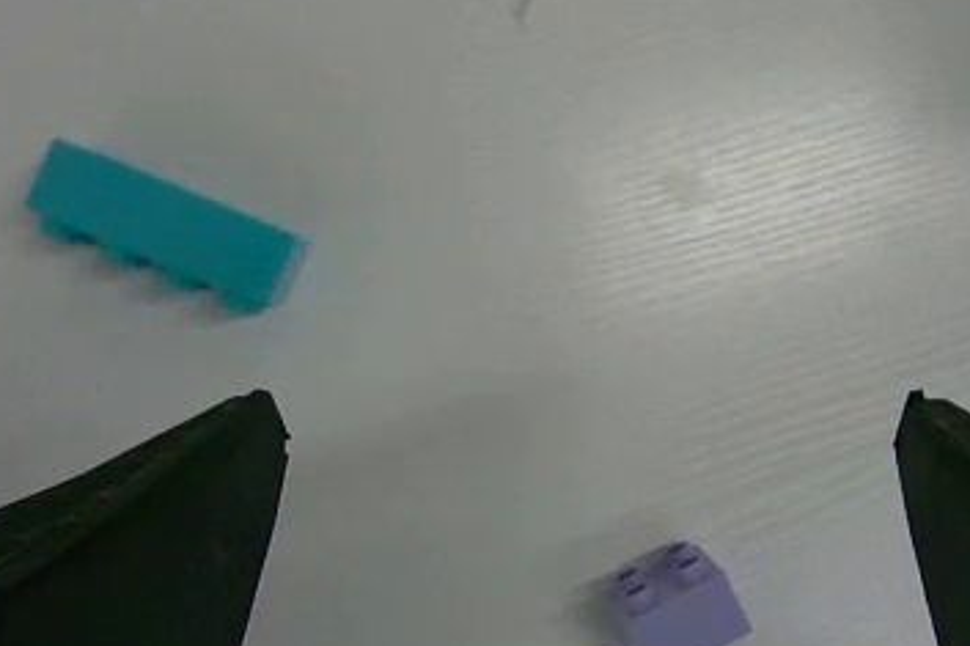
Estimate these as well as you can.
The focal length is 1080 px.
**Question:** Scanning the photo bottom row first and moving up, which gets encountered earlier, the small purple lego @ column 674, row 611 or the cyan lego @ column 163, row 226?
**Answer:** the small purple lego

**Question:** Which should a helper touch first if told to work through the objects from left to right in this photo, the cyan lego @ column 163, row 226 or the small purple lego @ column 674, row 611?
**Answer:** the cyan lego

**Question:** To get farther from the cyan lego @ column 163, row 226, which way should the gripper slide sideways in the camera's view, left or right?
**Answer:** right

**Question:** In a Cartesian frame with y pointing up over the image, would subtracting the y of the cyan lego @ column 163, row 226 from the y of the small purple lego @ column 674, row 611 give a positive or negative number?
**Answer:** negative

